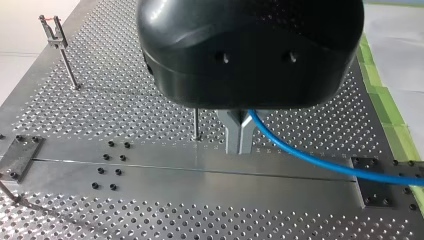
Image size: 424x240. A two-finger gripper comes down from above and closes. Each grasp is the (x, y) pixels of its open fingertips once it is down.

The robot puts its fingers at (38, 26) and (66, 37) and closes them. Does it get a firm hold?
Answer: Yes

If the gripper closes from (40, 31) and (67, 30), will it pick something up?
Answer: Yes

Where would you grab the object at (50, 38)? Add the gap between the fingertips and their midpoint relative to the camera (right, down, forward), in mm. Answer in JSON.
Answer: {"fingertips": [[40, 38], [62, 22]], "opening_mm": 62, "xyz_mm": [-310, -189, 578]}

